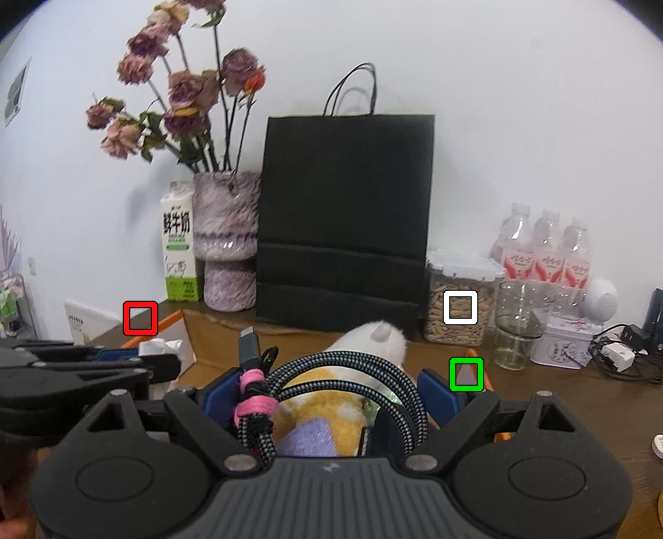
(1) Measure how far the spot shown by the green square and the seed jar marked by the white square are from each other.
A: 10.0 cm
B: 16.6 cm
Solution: B
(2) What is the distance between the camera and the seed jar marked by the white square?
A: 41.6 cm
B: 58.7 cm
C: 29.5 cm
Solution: A
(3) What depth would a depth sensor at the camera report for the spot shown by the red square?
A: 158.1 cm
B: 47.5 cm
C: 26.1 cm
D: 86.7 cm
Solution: B
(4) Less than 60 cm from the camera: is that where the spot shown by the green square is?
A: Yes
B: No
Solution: A
